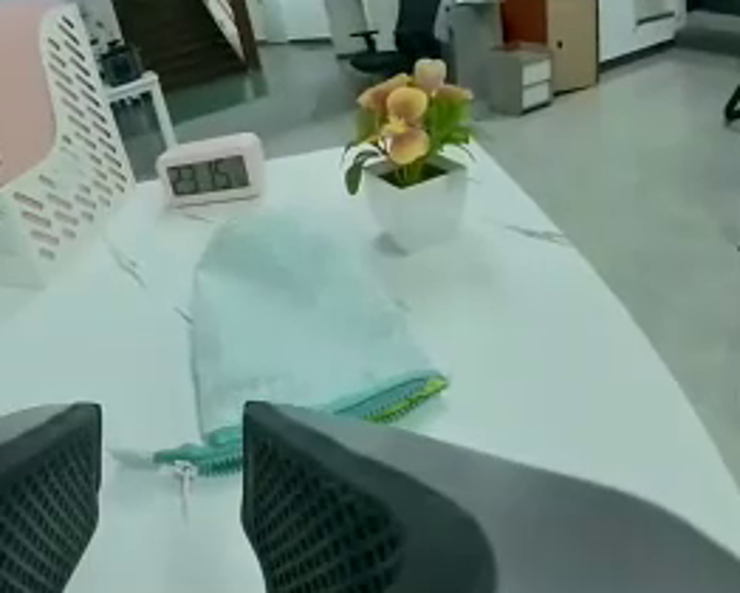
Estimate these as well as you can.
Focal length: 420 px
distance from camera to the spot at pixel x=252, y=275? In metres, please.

0.309 metres

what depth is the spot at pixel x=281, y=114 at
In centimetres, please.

332.1 centimetres

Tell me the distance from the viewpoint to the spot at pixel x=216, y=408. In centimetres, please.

24.6 centimetres

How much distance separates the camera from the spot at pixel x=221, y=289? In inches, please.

11.9 inches

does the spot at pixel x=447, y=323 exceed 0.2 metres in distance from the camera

yes

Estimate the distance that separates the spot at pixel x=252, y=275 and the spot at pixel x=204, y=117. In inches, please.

145.7 inches

